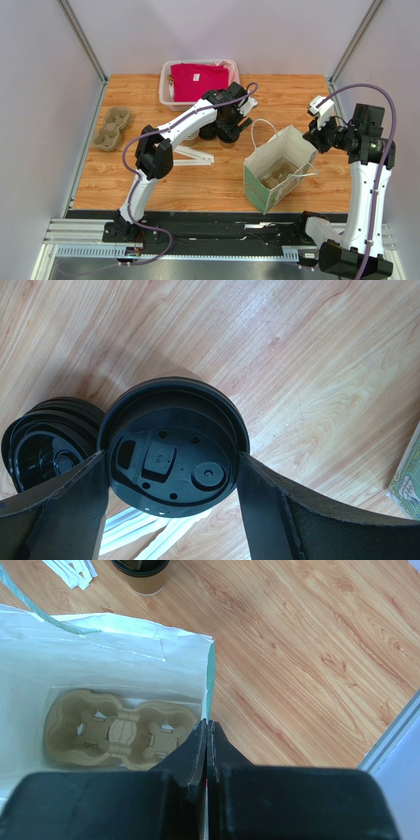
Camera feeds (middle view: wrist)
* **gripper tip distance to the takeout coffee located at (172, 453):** 0.010 m
